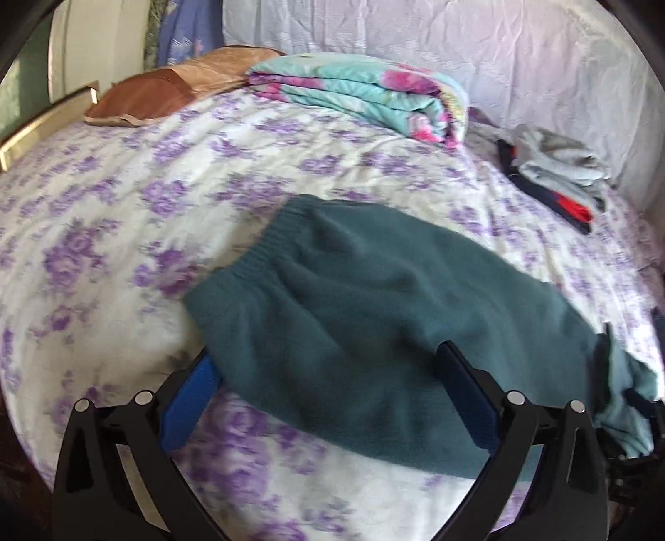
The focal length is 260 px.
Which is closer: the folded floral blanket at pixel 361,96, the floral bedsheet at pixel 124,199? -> The floral bedsheet.
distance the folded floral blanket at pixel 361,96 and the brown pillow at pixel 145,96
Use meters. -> Approximately 0.414 meters.
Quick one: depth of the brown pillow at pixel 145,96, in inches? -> Approximately 11.8 inches.
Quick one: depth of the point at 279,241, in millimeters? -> Approximately 131 millimeters.
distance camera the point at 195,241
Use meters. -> Approximately 0.147 meters.
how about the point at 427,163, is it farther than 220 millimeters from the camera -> Yep.
